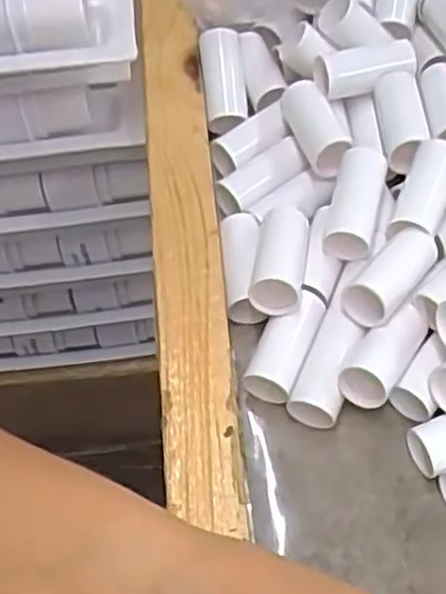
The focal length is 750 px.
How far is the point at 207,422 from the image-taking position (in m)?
0.282

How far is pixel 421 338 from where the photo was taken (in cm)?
30.9

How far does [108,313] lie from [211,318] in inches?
8.29

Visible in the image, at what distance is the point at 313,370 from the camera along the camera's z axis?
29.9cm

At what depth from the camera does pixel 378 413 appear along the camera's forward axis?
0.306 m

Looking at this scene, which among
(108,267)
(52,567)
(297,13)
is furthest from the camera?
(108,267)

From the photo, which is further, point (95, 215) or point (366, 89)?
point (95, 215)

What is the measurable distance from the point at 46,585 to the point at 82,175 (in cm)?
25.6

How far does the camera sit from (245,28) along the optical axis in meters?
0.407

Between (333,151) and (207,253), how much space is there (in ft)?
0.240

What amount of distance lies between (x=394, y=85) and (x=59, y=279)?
0.223 m

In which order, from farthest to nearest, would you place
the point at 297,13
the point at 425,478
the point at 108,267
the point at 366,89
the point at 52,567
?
the point at 108,267
the point at 297,13
the point at 366,89
the point at 425,478
the point at 52,567

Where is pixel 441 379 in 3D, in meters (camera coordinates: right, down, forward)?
(0.085, 0.032, 0.283)

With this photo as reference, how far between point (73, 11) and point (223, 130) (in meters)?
0.082

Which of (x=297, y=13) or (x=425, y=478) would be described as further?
(x=297, y=13)

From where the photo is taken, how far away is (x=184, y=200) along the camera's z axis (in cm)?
33.6

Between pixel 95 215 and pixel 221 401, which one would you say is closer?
pixel 221 401

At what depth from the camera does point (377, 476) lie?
0.290m

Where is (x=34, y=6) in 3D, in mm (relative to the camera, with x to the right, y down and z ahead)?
(-78, -120, 340)

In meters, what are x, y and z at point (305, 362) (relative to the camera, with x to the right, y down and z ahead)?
(0.034, 0.027, 0.304)

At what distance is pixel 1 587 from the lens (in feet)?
0.671

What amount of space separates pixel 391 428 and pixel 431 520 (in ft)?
0.141

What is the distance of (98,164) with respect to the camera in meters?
0.406
